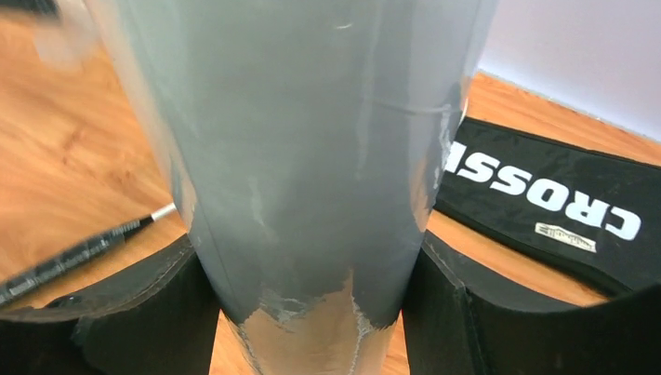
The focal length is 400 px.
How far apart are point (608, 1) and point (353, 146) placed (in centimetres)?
60.6

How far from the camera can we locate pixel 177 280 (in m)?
0.09

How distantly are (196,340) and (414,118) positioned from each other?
8.6cm

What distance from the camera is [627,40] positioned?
529 mm

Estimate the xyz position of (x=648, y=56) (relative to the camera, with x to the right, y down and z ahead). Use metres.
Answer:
(0.414, -0.171, 0.533)

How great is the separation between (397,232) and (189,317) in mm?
60

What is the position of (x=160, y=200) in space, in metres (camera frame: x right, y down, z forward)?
(-0.191, 0.015, 0.438)

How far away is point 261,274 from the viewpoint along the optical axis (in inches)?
3.29

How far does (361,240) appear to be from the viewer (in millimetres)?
78

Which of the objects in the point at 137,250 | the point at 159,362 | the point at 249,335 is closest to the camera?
the point at 159,362

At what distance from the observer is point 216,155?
6.3cm

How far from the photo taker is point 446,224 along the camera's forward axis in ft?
1.54

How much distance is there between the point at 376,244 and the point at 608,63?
63.2cm

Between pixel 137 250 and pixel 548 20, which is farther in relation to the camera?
pixel 548 20

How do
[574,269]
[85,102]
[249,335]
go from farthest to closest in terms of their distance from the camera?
[85,102] > [574,269] > [249,335]

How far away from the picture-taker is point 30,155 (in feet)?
1.47

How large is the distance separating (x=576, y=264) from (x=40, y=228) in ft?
1.87

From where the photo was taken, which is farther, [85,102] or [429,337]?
[85,102]

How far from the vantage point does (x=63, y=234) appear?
0.40 metres

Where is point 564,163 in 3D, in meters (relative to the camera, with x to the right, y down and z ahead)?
(0.306, -0.032, 0.533)

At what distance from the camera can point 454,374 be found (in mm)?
85

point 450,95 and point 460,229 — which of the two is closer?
point 450,95

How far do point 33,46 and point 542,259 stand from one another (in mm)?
724
